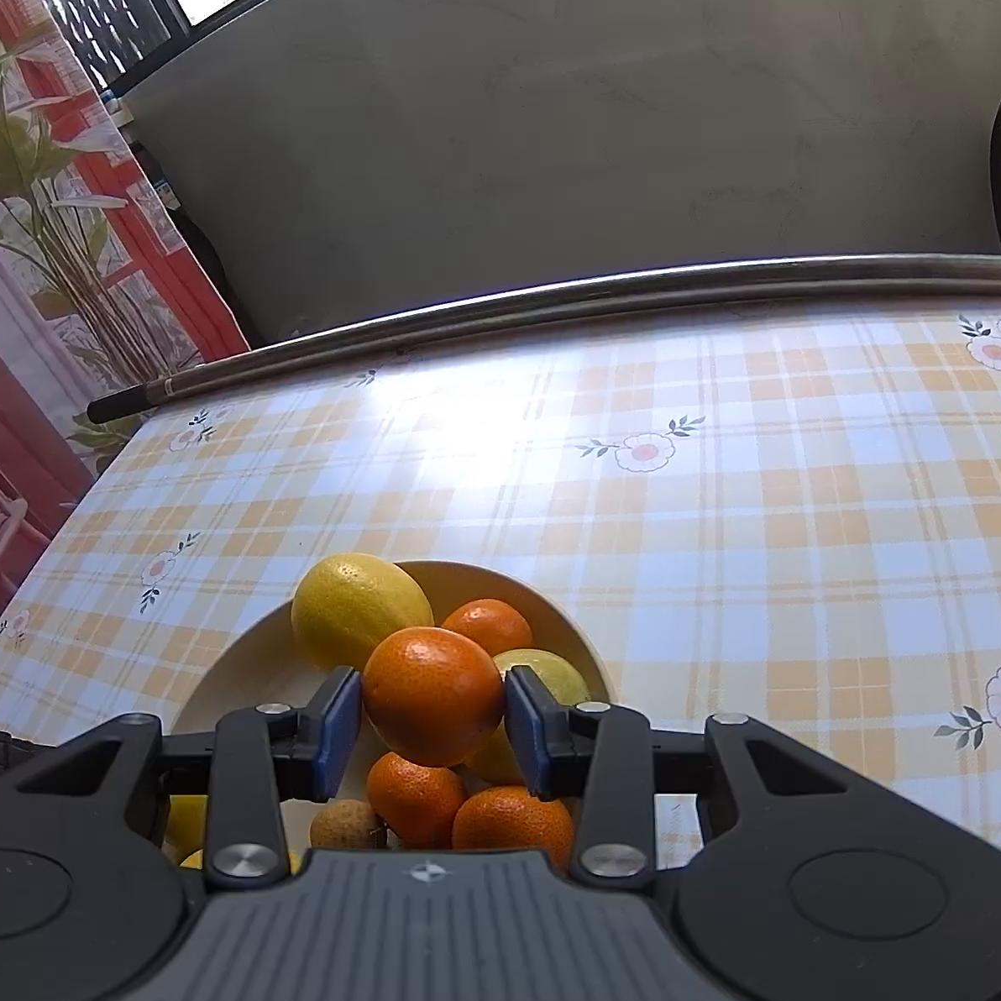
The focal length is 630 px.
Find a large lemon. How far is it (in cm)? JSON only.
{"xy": [350, 602], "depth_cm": 23.5}
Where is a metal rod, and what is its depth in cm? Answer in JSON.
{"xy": [817, 284], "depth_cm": 33.5}
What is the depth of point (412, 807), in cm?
19.0
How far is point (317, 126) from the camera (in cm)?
127.8
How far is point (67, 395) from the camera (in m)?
0.836
